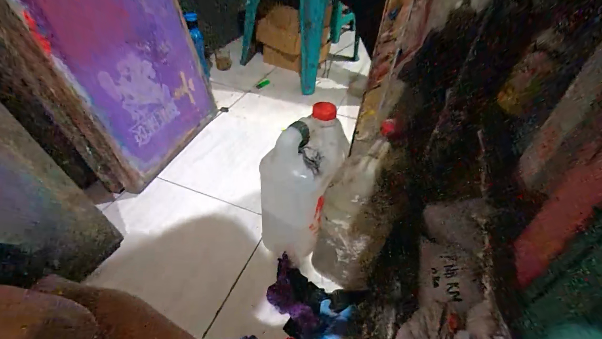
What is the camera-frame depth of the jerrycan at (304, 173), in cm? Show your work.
Opposite edges: (328, 101), (273, 254)
Real size parallel to the image plane ≈ 32.5 cm
Size in pixels = √((328 − 273)² + (254 − 101)²) = 163 px
Focal length ≈ 290 px
Depth = focal length × real size / size in pixels = 290 × 32.5 / 163 = 57.8 cm
